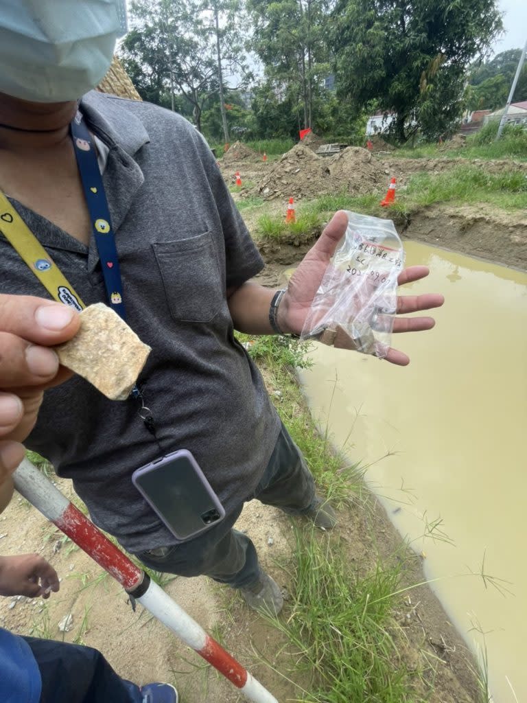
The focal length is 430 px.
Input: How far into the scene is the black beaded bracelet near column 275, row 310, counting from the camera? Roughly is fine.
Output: Roughly 65 centimeters from the viewpoint.
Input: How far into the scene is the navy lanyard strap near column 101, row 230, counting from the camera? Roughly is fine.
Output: Roughly 44 centimeters from the viewpoint.
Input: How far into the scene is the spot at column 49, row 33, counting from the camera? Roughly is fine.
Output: Roughly 39 centimeters from the viewpoint.
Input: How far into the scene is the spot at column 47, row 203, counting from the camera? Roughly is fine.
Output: Roughly 43 centimeters from the viewpoint.
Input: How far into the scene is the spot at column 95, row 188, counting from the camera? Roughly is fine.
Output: Roughly 44 centimeters from the viewpoint.
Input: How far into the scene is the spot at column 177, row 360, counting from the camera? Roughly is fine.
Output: Roughly 50 centimeters from the viewpoint.
